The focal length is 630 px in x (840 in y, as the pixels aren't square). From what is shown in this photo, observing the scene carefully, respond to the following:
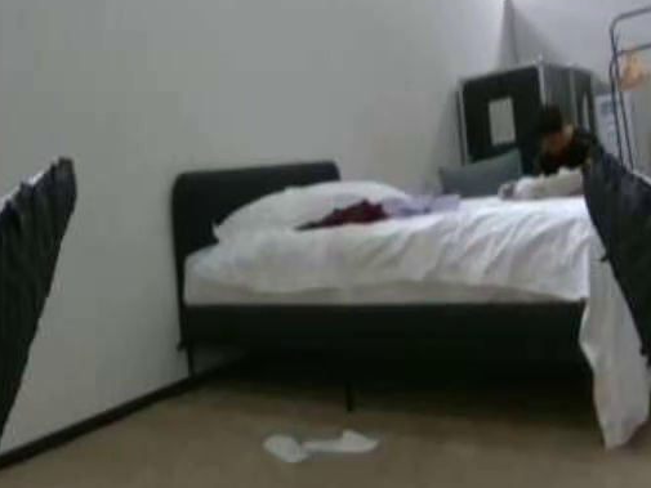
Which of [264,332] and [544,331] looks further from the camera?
[264,332]

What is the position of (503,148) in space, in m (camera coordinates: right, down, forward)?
(1.513, -0.620, 5.460)

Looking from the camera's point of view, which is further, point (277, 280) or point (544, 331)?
point (277, 280)

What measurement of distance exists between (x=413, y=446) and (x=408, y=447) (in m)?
0.027

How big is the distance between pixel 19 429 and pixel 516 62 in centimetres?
586.5

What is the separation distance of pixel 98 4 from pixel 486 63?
4484mm

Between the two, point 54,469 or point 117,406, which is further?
point 117,406

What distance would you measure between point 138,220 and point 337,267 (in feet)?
3.363

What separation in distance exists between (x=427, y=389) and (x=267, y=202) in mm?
1030

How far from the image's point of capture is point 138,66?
2.932m

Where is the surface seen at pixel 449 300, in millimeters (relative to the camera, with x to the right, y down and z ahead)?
(423, 144, 2222)

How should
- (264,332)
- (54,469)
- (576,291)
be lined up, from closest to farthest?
(576,291), (54,469), (264,332)

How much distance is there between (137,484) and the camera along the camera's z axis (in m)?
2.112

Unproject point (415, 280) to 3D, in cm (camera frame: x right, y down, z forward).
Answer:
(31.7, 9.3, 228.0)

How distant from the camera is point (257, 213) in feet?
10.156

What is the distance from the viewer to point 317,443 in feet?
7.401

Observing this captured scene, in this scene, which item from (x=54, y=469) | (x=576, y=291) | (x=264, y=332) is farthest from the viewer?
(x=264, y=332)

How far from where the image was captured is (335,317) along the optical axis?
2.526 meters

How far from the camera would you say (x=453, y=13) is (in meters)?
5.774

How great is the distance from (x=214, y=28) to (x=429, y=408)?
190.3cm

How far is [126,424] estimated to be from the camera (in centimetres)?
272.9

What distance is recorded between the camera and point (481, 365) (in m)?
2.213

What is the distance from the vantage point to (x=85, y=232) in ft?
8.748
